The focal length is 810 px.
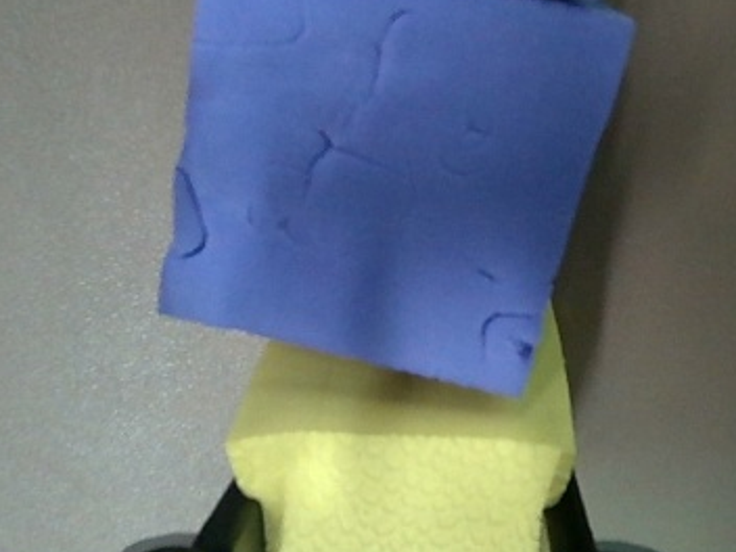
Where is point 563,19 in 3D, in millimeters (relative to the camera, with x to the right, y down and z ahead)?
(27, -35, 106)

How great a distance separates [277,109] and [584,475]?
14.1cm

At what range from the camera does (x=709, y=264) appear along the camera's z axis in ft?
0.611

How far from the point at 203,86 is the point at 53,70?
0.069 meters

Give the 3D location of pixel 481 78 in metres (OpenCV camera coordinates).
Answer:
(0.016, -0.028, 0.111)

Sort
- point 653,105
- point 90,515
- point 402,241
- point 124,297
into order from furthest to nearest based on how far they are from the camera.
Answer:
1. point 90,515
2. point 124,297
3. point 653,105
4. point 402,241

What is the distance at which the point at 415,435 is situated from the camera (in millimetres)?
135

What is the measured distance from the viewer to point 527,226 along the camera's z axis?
0.119 metres

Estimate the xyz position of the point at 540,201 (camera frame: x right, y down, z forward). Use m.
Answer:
(0.025, -0.011, 0.117)

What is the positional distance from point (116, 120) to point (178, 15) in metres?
0.026

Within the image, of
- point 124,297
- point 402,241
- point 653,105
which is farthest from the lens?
point 124,297

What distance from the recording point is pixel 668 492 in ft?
0.705

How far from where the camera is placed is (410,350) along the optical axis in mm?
129

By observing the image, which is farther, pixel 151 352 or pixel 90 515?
pixel 90 515

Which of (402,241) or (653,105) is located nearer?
(402,241)

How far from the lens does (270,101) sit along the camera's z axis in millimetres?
116

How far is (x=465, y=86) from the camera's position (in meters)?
0.111

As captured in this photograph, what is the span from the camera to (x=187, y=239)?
126 millimetres

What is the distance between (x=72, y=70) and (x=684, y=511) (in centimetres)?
18.8

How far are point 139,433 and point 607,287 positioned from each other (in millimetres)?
119

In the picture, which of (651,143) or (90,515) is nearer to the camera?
(651,143)

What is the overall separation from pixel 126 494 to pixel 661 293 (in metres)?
0.142

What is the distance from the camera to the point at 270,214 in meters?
0.123
